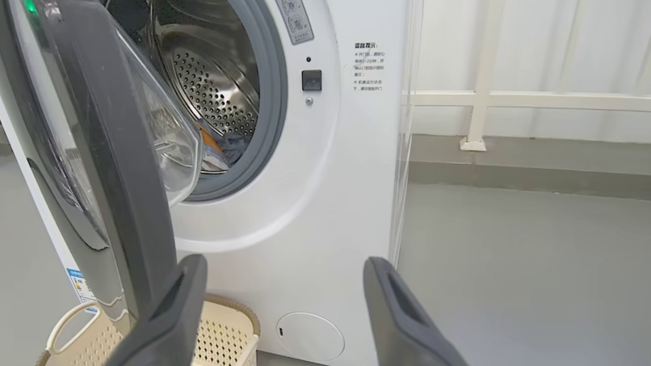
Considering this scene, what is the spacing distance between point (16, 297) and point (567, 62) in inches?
55.85

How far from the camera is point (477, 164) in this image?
111.2cm

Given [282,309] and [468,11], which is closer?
[282,309]

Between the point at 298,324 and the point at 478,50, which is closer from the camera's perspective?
the point at 298,324

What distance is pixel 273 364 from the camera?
59.9 cm

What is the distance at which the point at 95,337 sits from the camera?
1.744 ft

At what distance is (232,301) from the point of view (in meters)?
0.558

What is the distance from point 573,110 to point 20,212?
1.649 meters

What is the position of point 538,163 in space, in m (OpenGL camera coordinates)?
(0.563, 0.050, -1.127)

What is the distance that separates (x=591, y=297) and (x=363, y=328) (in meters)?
0.483

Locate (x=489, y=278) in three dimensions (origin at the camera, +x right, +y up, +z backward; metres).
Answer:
(0.316, -0.187, -0.804)

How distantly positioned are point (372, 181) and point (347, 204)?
41 millimetres

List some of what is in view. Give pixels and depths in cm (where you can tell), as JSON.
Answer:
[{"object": "washing machine", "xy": [354, 178], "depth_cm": 43.5}, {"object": "basket", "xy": [216, 341], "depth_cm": 57.6}, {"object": "clothes", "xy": [224, 149]}]

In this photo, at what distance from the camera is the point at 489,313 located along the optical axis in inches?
28.16

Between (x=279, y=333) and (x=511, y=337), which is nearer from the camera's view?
(x=279, y=333)

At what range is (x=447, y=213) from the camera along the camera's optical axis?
3.419 ft

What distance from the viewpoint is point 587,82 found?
1118 millimetres

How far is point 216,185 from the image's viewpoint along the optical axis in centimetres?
49.8
